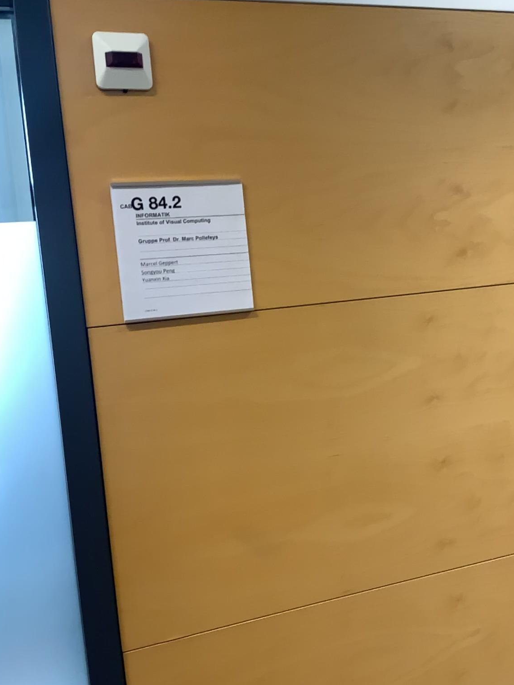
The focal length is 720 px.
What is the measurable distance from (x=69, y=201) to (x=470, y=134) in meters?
0.73

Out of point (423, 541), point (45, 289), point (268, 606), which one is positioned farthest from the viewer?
point (423, 541)

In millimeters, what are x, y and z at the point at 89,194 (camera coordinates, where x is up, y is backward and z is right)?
(224, -1084, -254)

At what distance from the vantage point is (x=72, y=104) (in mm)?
1071

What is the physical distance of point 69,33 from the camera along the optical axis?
3.50ft

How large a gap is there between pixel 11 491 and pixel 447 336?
778 millimetres

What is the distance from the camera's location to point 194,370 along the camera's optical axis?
115 cm

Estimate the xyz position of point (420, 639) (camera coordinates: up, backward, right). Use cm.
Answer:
(-53, -129, 29)

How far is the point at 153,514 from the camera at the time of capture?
1128mm

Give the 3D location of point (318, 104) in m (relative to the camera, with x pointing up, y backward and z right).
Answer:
(0.40, -1.20, 0.10)

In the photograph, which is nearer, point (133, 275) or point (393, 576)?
point (133, 275)

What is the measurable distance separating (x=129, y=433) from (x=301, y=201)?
471mm

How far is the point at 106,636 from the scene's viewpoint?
110 cm

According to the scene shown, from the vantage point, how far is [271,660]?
1.20 metres

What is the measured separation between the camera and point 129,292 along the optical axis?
1.10 m

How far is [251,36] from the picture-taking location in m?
1.16

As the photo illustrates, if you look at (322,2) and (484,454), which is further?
(484,454)

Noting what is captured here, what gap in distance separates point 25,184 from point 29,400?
325 millimetres

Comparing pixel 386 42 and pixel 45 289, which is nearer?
pixel 45 289

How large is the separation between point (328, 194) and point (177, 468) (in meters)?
0.52

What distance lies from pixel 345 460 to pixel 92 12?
2.71 feet

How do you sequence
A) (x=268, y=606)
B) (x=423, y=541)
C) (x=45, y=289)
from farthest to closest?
1. (x=423, y=541)
2. (x=268, y=606)
3. (x=45, y=289)

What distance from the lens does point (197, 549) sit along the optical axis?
45.4 inches
